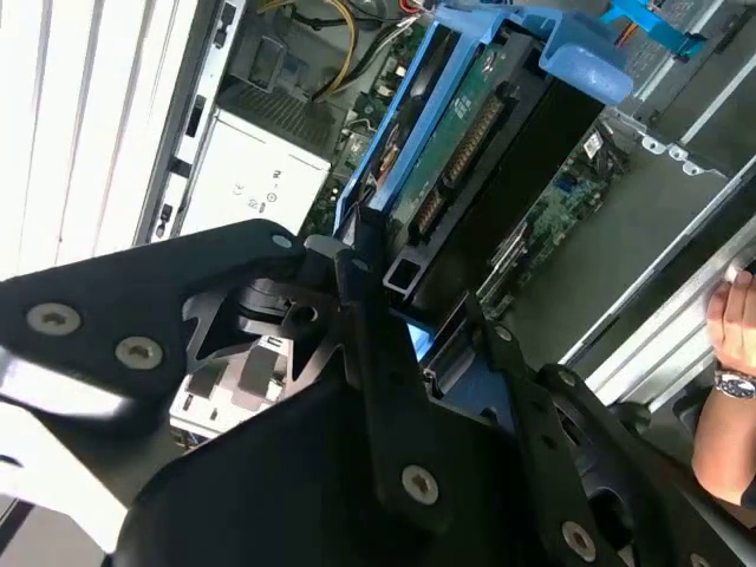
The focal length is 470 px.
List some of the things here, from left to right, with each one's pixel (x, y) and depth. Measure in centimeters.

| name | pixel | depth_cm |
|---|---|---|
| silver metal drive box | [243, 170] | 31.2 |
| green circuit board | [471, 97] | 12.4 |
| green circuit board | [556, 212] | 47.2 |
| silver wristwatch | [735, 384] | 57.9 |

